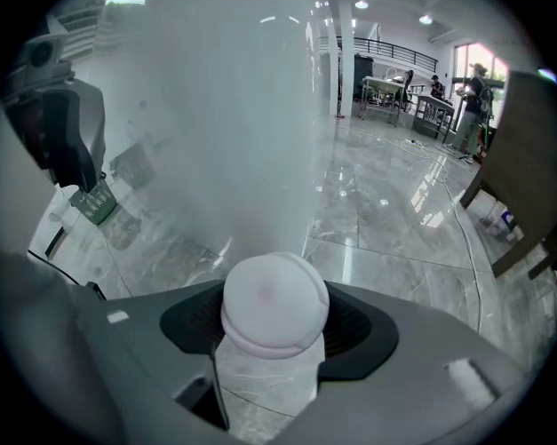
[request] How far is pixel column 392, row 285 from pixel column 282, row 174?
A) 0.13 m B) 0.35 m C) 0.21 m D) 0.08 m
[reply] B
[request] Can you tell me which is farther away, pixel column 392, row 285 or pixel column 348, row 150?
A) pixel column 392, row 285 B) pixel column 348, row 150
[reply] B
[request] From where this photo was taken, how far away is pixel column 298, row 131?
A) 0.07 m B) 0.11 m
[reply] B
